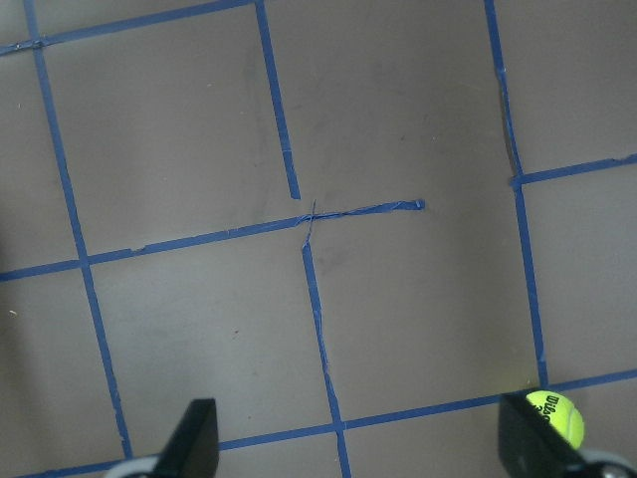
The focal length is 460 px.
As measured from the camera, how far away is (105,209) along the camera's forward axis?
50.4 centimetres

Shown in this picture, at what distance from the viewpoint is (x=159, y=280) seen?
1.677ft

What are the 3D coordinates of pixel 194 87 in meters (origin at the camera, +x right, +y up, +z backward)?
(-0.133, 0.163, -0.491)

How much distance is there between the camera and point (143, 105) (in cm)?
49.3

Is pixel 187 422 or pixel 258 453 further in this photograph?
pixel 258 453

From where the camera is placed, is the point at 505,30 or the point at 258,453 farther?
the point at 258,453

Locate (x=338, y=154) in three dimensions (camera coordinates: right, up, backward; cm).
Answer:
(2.0, 9.2, -49.7)

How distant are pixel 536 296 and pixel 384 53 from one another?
0.31 meters

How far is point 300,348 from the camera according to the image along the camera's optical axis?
0.52 meters

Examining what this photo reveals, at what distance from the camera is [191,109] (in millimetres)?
493

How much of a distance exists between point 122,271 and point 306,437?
0.913 feet

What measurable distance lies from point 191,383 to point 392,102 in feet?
1.25

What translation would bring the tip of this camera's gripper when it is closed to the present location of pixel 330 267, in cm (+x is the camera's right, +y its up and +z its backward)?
(0.0, 2.8, -34.8)

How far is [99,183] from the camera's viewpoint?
0.50m

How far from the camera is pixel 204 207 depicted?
0.50m

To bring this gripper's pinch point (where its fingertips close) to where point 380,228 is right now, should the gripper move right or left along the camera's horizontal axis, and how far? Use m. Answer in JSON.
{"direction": "right", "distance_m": 0.054}

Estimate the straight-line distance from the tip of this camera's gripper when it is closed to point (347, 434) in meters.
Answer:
0.40

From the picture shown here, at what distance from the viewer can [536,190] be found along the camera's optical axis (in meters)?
0.50

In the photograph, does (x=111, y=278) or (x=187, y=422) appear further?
(x=111, y=278)

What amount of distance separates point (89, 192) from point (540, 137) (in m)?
0.49

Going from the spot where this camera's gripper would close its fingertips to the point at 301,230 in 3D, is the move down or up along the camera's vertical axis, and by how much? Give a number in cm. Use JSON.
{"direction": "up", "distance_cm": 6.9}

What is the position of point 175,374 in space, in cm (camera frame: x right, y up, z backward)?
(-16.3, -15.1, -52.2)

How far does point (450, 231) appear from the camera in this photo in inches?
19.82

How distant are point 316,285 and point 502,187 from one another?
8.96 inches

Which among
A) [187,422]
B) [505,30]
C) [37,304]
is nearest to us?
[187,422]

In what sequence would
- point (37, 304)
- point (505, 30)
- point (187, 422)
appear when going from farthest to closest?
point (37, 304), point (505, 30), point (187, 422)

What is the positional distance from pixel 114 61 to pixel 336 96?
9.37 inches
